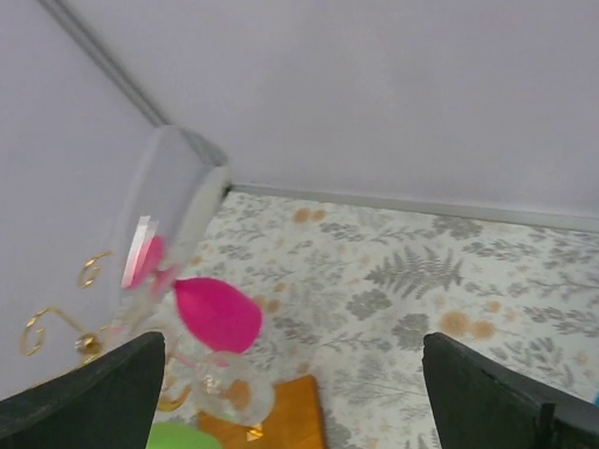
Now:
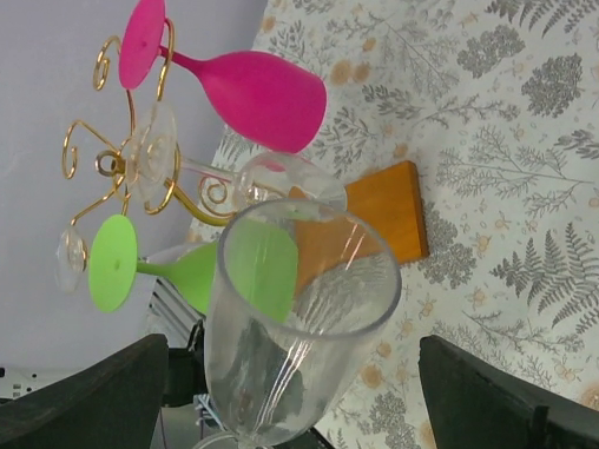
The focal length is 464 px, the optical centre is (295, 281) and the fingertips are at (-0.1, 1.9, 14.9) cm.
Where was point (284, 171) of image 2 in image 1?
[228, 367]
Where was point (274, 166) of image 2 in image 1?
[222, 362]
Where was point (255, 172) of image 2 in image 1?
[209, 366]
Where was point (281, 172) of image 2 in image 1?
[226, 368]
